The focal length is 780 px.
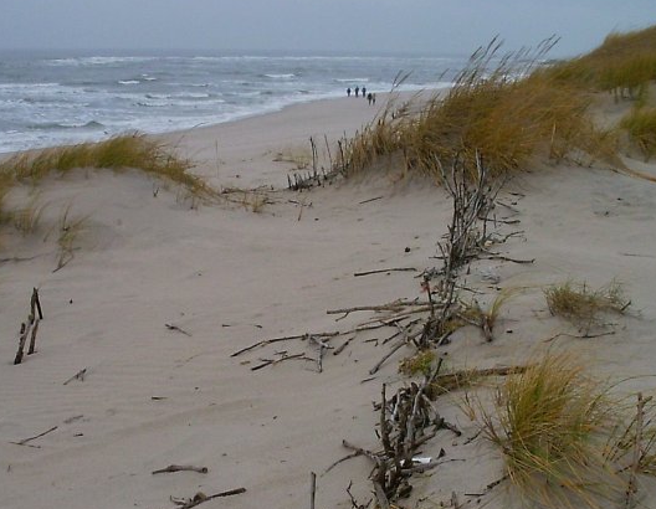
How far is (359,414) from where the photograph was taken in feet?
8.83

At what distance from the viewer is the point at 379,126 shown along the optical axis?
6.32 metres

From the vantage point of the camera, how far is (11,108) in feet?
23.3

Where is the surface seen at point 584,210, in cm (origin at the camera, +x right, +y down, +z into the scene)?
(166, -28, 505)

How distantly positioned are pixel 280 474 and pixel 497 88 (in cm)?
437

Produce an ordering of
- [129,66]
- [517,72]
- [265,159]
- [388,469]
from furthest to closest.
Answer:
[265,159]
[517,72]
[129,66]
[388,469]

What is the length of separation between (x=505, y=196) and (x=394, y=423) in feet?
9.63

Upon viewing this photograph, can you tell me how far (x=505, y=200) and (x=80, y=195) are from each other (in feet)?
9.39

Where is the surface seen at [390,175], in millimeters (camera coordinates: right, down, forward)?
(490, -612, 6112)

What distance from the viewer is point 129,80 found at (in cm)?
596

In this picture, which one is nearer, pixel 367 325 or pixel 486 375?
pixel 486 375

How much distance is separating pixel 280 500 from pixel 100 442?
861 mm

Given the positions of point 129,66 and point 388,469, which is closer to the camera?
point 388,469

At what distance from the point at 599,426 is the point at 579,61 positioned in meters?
5.85

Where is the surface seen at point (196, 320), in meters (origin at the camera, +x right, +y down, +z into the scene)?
(-0.65, 0.33, 3.88)

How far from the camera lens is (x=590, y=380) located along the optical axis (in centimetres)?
241

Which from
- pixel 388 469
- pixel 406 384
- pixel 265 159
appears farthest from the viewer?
pixel 265 159

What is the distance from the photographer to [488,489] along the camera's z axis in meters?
2.16

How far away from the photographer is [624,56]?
7240 millimetres

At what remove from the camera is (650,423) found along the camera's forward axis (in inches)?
89.2

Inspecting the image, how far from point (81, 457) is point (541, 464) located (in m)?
1.60

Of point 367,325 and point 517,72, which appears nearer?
point 367,325

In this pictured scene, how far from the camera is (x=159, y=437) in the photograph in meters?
2.82
